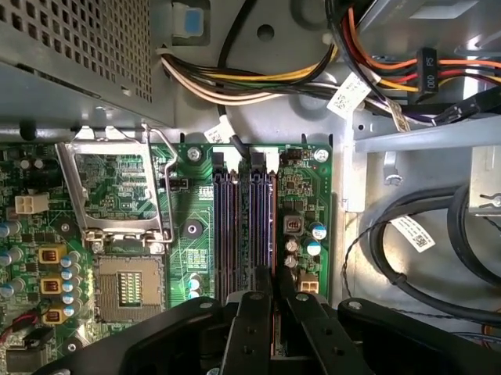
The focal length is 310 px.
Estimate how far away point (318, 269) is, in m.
0.18
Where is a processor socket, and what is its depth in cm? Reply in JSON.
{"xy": [126, 284], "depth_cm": 18.2}
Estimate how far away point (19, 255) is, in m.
0.18
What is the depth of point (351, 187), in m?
0.18
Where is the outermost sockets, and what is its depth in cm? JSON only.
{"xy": [267, 223], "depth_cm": 16.1}
